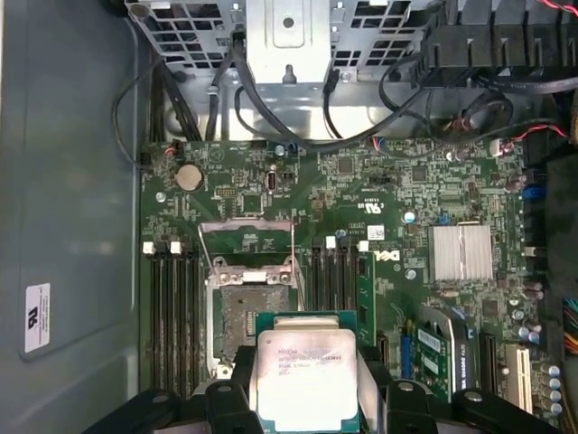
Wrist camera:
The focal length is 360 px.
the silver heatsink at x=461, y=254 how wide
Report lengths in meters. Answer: Around 0.045 m, I'd say.
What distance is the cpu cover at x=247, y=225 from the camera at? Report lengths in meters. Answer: Roughly 0.279 m from the viewpoint.
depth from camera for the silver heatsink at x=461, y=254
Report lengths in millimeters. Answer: About 268 mm from the camera.
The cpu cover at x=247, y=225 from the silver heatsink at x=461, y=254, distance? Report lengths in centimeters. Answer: Straight line: 16.3 cm.
